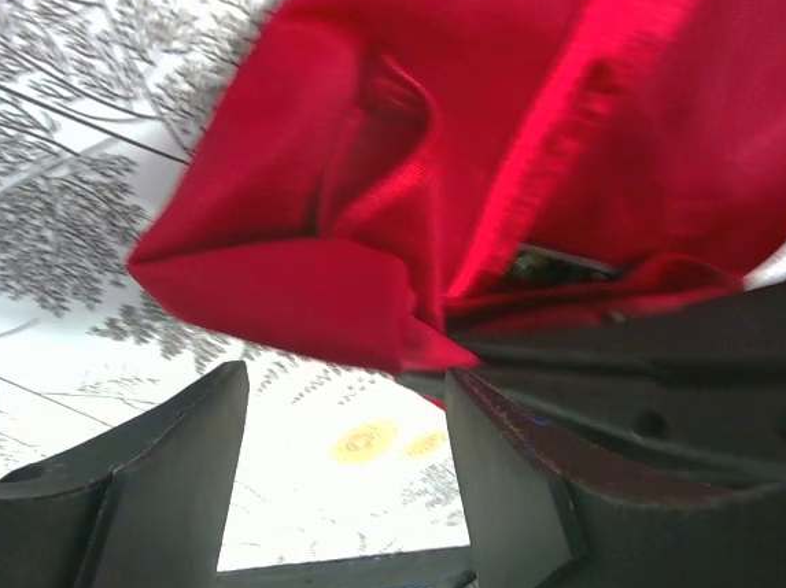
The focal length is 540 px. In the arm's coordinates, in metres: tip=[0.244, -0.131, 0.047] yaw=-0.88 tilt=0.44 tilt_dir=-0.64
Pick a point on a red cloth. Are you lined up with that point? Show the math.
Red cloth: at (409, 128)
Where the gripper would land: (303, 307)
Gap right in the picture ≈ 0.027 m
Gap up in the picture ≈ 0.058 m
Picture right, in the arm's axes = (cos(yaw), sin(yaw)) = (cos(-0.88), sin(-0.88)) = (0.637, -0.771)
Picture up, in the arm's axes = (-sin(yaw), cos(yaw)) = (0.771, 0.637)
Move = gap right * picture right + gap up * picture up = 0.027 * (0.637, -0.771) + 0.058 * (0.771, 0.637) = (0.062, 0.016) m
Goal = tip + move = (0.244, -0.131) + (0.062, 0.016) = (0.306, -0.115) m
Length of the move = sqrt(0.062^2 + 0.016^2) = 0.064 m
Lined up (within 0.02 m)? 0.064 >= 0.02, so no
